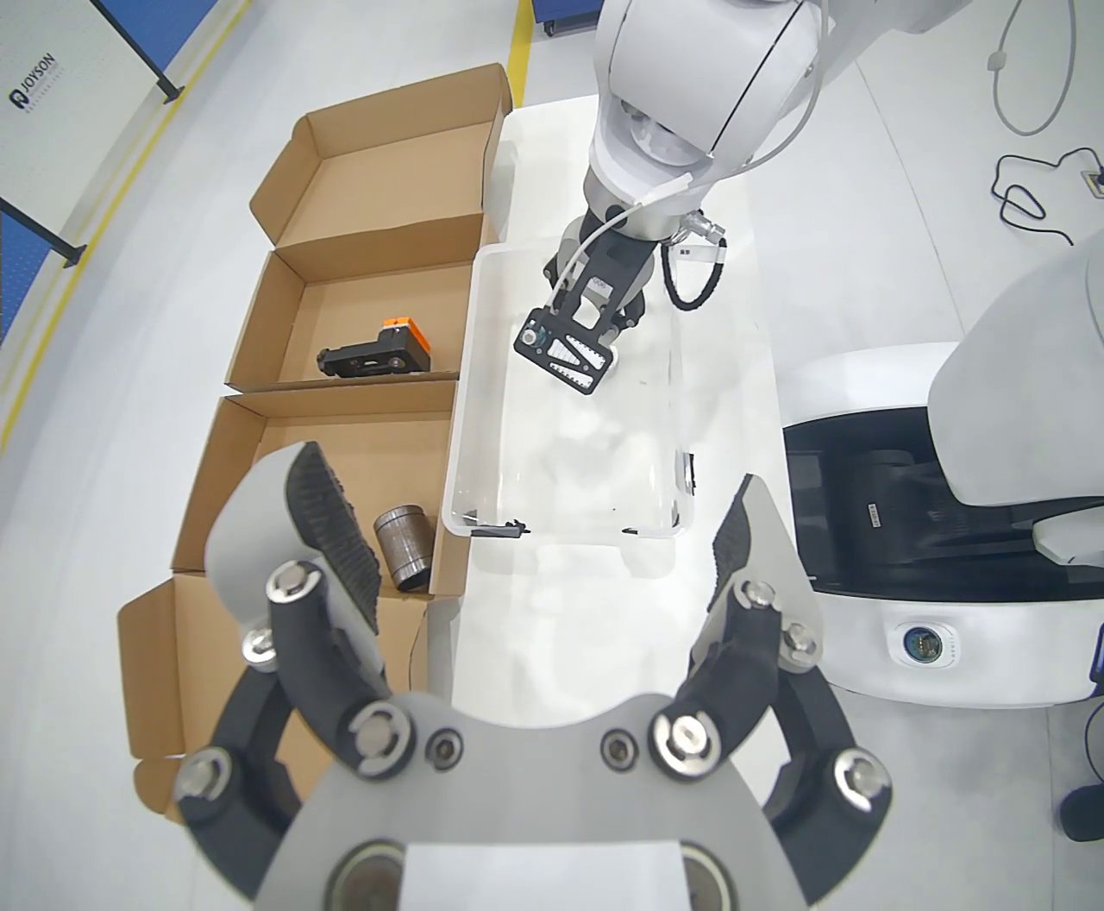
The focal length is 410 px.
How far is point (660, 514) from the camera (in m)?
0.397
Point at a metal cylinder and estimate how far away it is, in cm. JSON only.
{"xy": [404, 532], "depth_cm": 39.5}
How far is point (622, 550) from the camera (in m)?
0.393
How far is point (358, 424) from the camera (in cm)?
50.4
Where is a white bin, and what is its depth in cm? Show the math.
Location: (565, 463)
Endpoints: (459, 383), (678, 397)
Apparent size = sqrt((678 - 459)**2 + (397 - 383)**2) = 219 px
Physical size ~ 22.0 cm
Distance = focal length * physical size / apparent size = 410 * 22.0 / 219 = 41.2 cm
